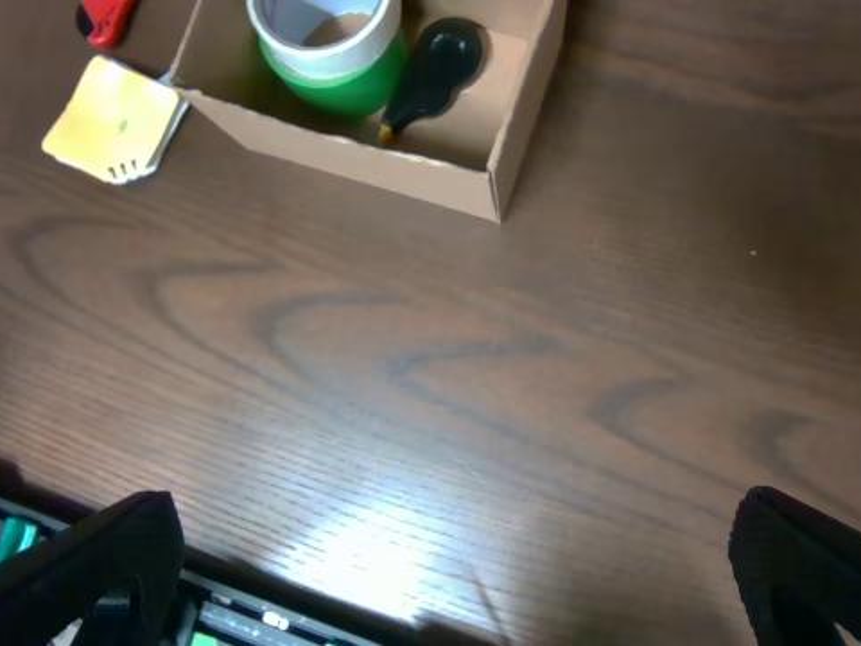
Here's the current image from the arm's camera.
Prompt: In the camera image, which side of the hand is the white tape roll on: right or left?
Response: left

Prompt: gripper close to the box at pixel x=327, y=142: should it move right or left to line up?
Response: left

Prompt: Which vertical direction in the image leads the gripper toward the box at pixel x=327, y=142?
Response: up

